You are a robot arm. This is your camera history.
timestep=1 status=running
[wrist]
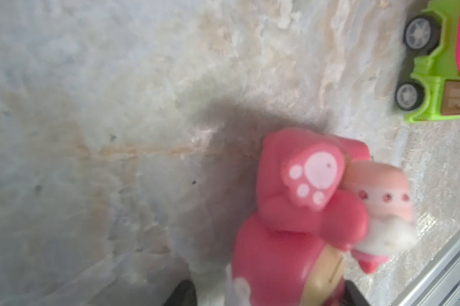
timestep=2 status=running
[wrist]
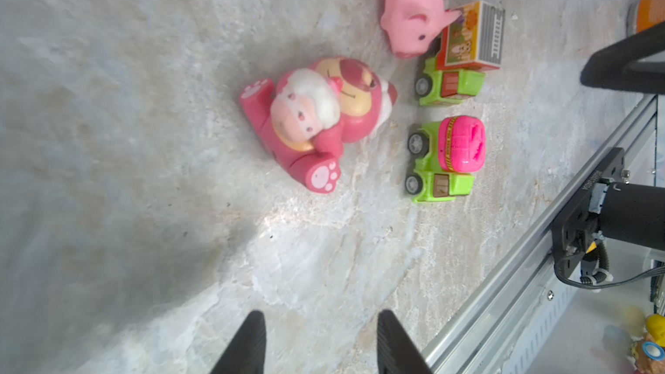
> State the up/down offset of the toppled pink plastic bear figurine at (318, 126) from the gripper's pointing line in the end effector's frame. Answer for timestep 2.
Moving 52 mm up aligns it.
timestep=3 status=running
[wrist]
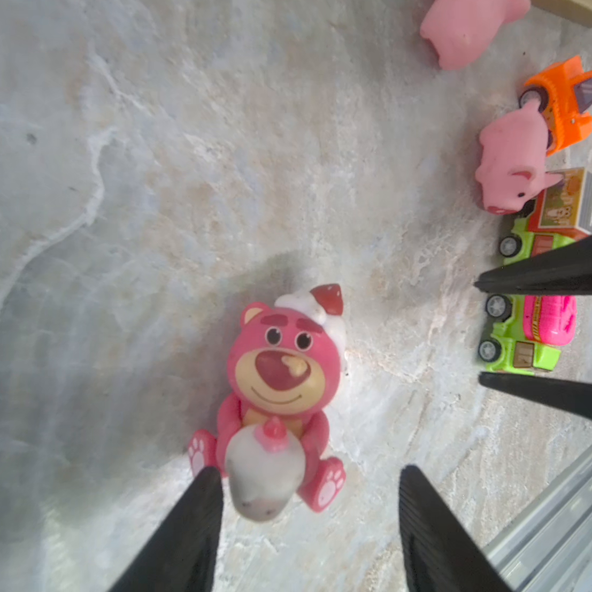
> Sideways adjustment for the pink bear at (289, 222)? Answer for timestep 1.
My estimate is 7 mm right.
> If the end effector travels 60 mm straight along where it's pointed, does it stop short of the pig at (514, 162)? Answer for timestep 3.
Yep
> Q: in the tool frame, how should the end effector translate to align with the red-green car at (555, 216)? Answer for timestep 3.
Roughly 127 mm right and 32 mm up.
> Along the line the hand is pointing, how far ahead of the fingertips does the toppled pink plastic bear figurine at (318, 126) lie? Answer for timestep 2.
The toppled pink plastic bear figurine at (318, 126): 32 mm.
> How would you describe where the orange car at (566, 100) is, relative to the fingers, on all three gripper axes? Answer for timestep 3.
Estimate: 140 mm right, 81 mm up and 149 mm forward.
